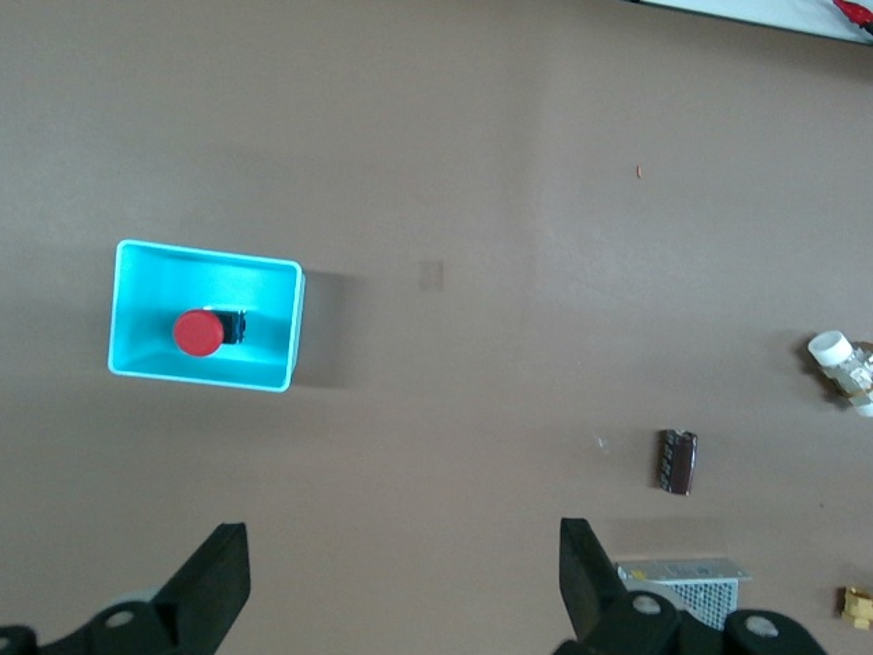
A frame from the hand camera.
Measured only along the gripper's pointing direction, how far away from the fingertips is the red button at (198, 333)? about 258 mm
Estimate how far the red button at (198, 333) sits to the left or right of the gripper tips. 182 mm to the left
